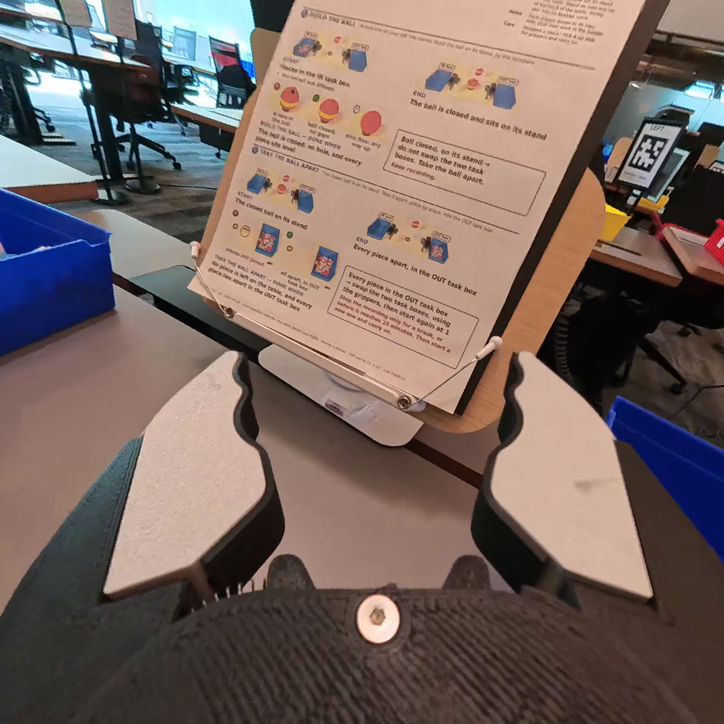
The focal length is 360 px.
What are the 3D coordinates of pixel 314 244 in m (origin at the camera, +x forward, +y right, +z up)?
(0.334, -0.043, 0.107)

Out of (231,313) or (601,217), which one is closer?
(601,217)

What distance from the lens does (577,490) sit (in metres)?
0.070

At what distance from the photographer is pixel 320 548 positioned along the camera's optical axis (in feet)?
0.964

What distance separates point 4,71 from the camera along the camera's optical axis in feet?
9.634

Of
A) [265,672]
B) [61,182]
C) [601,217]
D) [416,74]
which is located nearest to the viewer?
[265,672]

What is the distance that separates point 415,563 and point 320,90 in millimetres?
423

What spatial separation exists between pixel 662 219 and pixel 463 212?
2528 millimetres

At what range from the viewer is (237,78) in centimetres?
373.1

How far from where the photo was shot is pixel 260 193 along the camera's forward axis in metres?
0.350

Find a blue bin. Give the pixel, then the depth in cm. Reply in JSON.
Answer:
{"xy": [30, 289], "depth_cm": 38.9}

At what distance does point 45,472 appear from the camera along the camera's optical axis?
30.6cm

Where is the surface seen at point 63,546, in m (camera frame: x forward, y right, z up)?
(0.064, -0.052, -0.032)

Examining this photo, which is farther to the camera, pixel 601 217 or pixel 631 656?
pixel 601 217

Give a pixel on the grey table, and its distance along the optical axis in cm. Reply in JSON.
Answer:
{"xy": [67, 428], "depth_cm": 34.2}

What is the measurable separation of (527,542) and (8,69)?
4.501 m

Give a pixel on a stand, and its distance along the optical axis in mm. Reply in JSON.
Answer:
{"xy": [390, 175], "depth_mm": 310}

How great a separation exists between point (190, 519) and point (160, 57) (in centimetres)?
438.6

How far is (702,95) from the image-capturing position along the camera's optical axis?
4.595m

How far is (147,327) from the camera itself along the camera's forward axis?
0.478 m
